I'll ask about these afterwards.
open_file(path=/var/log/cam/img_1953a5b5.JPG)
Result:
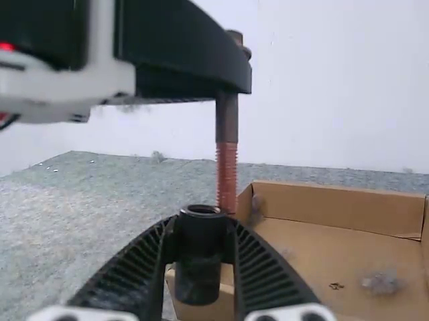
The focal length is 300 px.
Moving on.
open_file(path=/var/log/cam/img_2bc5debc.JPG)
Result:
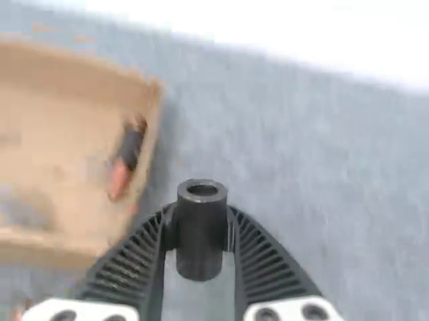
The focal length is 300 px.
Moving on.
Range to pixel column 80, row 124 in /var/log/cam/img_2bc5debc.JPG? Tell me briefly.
About 279 mm.

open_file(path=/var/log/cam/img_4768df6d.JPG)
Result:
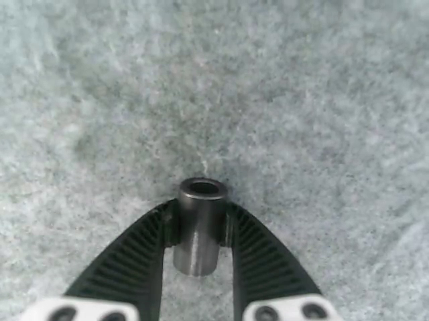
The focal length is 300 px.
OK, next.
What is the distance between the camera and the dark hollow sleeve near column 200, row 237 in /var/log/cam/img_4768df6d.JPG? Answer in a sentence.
The depth is 112 mm.

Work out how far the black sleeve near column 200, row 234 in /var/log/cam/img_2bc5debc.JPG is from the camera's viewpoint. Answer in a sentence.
It's 109 mm away.

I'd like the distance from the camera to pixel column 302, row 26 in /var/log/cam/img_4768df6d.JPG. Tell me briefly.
Around 105 mm.

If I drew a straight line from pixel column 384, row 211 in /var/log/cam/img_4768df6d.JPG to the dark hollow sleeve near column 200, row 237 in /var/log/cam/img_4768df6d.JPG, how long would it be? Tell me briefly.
77 mm or so.

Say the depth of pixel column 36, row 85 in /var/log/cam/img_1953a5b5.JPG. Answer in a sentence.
I'd estimate 64 mm.

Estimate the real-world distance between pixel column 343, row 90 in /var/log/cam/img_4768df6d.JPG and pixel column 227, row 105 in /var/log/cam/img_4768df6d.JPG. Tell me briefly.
Roughly 43 mm.

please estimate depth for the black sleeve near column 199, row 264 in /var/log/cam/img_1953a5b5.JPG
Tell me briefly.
Maybe 110 mm.

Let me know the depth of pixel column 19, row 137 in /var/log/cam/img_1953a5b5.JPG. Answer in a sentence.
It's roughly 745 mm from the lens.

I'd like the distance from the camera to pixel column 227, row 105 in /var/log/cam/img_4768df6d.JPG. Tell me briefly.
Roughly 113 mm from the viewpoint.

